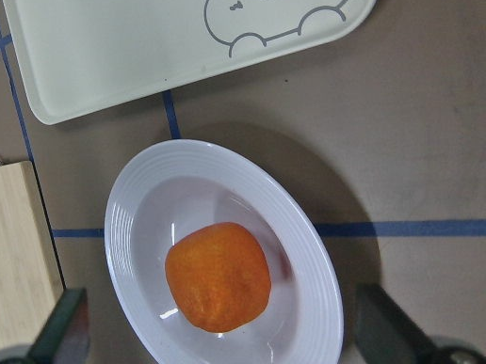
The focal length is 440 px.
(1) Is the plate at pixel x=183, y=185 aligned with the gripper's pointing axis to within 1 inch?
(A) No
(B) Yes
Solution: B
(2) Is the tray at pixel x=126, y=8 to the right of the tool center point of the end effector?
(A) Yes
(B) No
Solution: B
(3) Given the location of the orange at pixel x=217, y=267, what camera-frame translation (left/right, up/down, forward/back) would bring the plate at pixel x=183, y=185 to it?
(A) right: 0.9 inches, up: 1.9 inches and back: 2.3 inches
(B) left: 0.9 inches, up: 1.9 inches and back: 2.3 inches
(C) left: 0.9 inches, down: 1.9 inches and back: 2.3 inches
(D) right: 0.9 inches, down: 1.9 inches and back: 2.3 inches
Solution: D
